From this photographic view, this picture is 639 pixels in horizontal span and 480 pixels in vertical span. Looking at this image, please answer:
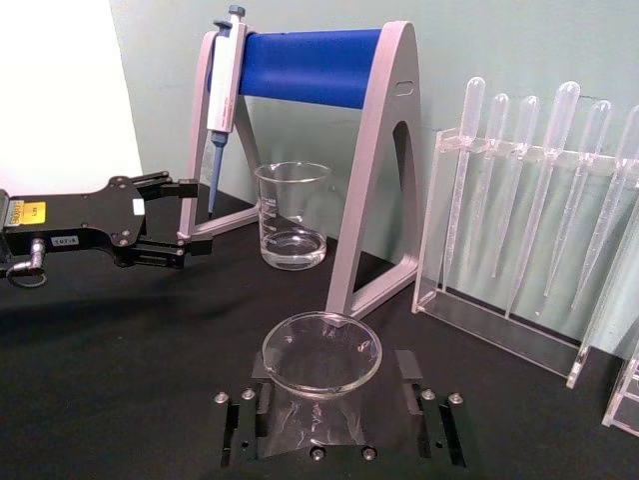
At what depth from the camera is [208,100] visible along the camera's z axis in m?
0.508

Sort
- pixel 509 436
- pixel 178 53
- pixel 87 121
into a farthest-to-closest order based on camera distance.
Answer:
pixel 87 121, pixel 178 53, pixel 509 436

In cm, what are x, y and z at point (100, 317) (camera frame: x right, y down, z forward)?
(-22.2, 7.9, 40.0)

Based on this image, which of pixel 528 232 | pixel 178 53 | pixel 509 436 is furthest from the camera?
pixel 178 53

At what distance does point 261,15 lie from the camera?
0.555 metres

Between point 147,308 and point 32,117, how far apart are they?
0.691 meters

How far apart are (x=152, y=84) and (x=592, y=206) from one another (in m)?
0.845

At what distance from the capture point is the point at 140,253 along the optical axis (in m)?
0.309

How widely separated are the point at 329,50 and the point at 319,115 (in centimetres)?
16.7

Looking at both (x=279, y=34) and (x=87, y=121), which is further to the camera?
(x=87, y=121)

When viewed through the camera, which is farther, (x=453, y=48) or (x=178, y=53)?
(x=178, y=53)

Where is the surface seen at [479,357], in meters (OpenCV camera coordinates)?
(0.148, 0.107, 0.355)

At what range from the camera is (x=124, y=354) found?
352 millimetres

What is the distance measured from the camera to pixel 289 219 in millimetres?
472

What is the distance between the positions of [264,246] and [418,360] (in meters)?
0.240

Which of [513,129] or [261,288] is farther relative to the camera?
[261,288]

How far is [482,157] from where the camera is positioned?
387 mm

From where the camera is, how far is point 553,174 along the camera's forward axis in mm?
352

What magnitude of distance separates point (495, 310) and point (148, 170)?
2.934ft

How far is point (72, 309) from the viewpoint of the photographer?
16.23 inches

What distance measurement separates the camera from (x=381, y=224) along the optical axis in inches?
20.29

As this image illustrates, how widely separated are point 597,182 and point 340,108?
29.7 cm

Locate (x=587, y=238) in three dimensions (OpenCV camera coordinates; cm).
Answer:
(24.1, -0.2, 34.7)
